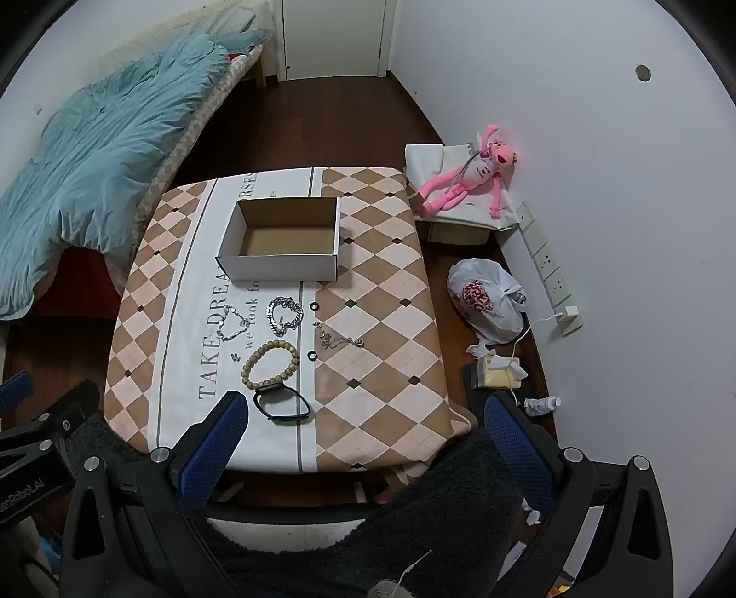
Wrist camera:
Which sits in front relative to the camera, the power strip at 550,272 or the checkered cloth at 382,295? checkered cloth
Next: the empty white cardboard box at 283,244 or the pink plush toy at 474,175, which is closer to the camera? empty white cardboard box
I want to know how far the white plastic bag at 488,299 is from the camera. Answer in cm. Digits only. 74.2
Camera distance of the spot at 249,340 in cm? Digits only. 38.7
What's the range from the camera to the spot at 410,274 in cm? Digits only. 45.0
